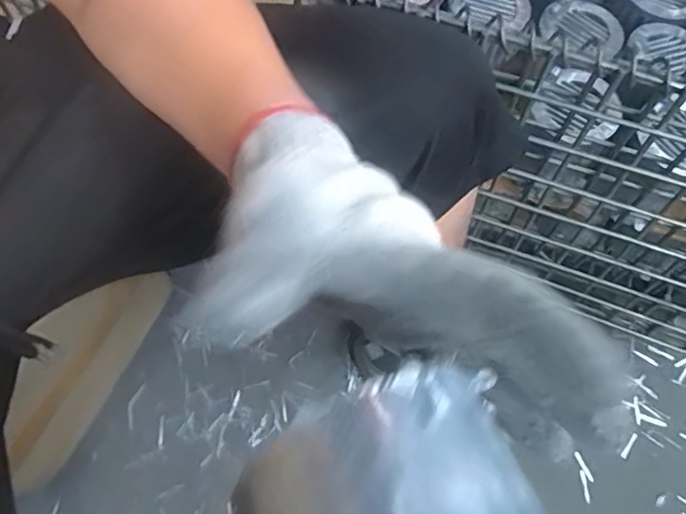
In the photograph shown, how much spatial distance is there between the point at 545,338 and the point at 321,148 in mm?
125

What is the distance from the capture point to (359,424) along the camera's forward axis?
0.170 meters

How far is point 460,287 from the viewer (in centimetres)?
19.9

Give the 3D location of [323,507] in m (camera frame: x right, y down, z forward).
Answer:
(-0.005, 0.068, 0.168)

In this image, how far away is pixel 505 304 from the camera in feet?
0.626

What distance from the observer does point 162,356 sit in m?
0.805

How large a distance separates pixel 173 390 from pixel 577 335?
0.691 metres

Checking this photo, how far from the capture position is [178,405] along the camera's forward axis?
0.775 metres

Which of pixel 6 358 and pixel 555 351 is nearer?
pixel 555 351

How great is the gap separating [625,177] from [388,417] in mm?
438

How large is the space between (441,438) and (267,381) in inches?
25.46

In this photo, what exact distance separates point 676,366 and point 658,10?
18.46 inches

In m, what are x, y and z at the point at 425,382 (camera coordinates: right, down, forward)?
(0.026, 0.038, 0.180)

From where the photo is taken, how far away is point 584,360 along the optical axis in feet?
0.570

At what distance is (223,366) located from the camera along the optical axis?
2.639ft

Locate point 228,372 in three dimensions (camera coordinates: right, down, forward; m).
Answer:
(-0.152, 0.151, 0.800)

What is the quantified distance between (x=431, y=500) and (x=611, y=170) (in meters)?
0.447

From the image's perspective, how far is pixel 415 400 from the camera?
17.6 cm

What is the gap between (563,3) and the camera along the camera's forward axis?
54.9 cm
